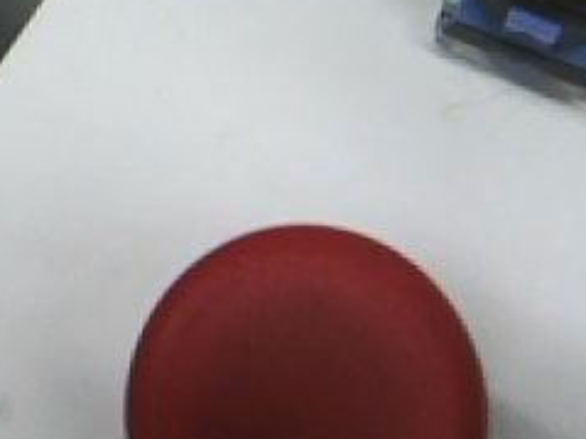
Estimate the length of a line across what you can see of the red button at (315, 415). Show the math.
Actual size ≈ 3.7 cm
Edges: (128, 415), (486, 415)
Apparent size = 486 − 128 = 358 px
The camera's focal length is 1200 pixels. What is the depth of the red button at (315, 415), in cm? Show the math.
Distance = focal length × actual size / apparent size = 1200 × 3.7 / 358 = 12.4 cm
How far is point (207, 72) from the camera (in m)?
0.21
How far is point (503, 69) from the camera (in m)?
0.21
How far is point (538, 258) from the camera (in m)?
0.20
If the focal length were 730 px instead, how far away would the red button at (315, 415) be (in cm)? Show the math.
Distance = focal length × actual size / apparent size = 730 × 3.7 / 358 = 7.5 cm
